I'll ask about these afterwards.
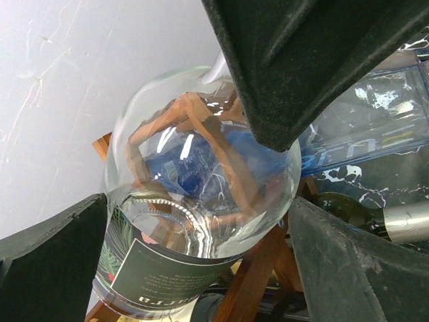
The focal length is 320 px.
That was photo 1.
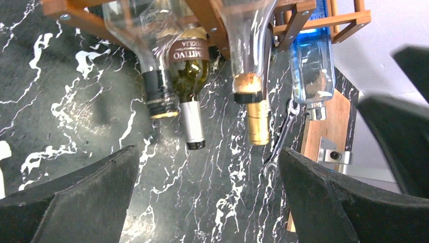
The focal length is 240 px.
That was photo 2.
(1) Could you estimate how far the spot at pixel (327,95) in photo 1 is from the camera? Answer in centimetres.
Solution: 9.4 cm.
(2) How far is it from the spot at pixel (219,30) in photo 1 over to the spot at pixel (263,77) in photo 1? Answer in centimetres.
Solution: 1.9 cm.
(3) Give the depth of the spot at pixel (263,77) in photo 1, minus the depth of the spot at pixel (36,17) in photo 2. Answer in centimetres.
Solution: -20.6 cm.
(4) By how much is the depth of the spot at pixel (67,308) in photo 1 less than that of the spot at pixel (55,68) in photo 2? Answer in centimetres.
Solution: 21.1 cm.
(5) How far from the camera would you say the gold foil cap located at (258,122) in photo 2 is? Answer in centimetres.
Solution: 33.0 cm.
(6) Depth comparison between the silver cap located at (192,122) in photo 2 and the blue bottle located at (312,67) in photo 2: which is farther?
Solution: The blue bottle.
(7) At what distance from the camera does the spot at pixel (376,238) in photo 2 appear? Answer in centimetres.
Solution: 6.2 cm.
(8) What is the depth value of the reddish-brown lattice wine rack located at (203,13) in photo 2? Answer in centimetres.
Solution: 22.2 cm.
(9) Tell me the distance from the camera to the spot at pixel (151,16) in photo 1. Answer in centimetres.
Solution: 37.6 cm.
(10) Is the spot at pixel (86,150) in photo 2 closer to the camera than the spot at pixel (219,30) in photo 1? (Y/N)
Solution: N.
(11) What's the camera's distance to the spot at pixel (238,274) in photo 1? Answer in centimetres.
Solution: 17.9 cm.
